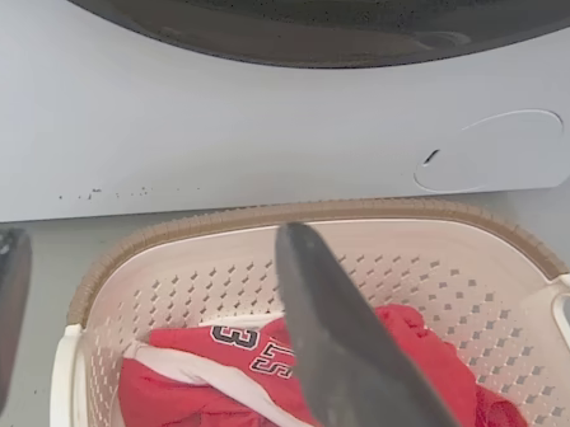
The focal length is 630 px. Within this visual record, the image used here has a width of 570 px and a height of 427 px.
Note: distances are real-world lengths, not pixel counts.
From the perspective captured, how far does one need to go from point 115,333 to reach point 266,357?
0.10 m

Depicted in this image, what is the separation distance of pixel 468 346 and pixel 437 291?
1.84 inches

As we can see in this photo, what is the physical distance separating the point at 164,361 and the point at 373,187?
0.24 m

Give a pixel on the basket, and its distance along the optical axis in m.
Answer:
(451,275), 0.454 m

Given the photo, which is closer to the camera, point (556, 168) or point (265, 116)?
point (265, 116)

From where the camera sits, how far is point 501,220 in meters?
0.42

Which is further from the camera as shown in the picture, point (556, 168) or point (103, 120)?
point (556, 168)

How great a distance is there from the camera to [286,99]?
1.408 ft

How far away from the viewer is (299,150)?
0.48 metres

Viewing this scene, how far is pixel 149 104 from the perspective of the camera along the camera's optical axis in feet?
1.31

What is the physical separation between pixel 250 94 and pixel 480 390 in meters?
0.26

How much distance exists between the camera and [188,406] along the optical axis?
15.99 inches

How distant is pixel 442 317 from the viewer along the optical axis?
0.48 meters

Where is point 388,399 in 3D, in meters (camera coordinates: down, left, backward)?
(0.021, -0.011, -0.072)

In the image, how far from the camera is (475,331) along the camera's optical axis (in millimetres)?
468

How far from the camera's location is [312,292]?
0.294 ft

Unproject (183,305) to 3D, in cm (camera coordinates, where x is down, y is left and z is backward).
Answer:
(6.5, 7.2, -43.8)
